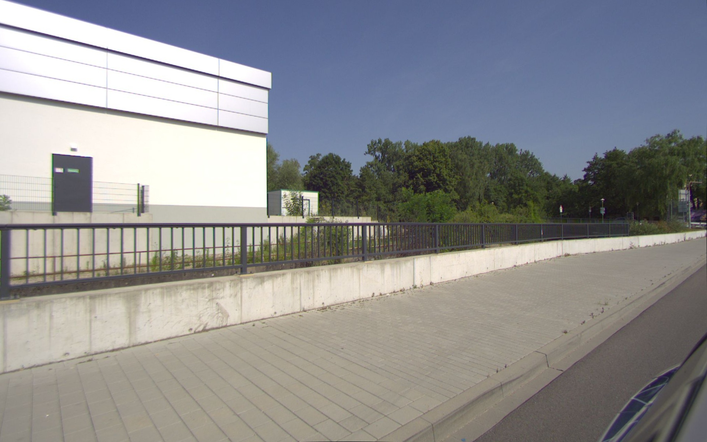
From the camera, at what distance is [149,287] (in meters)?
11.0

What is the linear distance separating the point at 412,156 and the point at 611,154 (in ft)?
124

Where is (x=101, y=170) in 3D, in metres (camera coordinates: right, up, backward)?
(-9.48, 1.70, -14.03)

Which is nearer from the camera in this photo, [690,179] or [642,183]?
[690,179]

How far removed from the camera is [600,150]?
252ft

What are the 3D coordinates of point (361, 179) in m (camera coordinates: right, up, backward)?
(2.46, 7.13, -72.81)

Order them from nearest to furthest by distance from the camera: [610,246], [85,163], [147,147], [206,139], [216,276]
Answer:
1. [216,276]
2. [85,163]
3. [147,147]
4. [206,139]
5. [610,246]

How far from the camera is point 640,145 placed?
2495 inches

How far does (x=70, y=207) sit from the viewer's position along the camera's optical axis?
13.4 metres

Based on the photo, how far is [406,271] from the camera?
24.2 feet

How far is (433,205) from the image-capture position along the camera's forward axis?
82.6 feet

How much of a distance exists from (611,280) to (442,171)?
6663cm

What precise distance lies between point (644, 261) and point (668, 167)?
64665mm

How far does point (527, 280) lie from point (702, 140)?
74.4 metres

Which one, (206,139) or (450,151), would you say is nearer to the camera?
(206,139)

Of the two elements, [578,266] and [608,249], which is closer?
[578,266]

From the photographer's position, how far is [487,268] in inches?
392

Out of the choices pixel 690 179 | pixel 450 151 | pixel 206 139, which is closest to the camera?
pixel 206 139

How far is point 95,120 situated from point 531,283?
51.4 ft

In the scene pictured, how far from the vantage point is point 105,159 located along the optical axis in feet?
46.2

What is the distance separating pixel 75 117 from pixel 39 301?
758 centimetres

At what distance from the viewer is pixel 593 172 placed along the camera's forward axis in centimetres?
7683

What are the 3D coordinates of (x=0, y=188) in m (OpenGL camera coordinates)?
(-11.70, 0.90, -12.29)
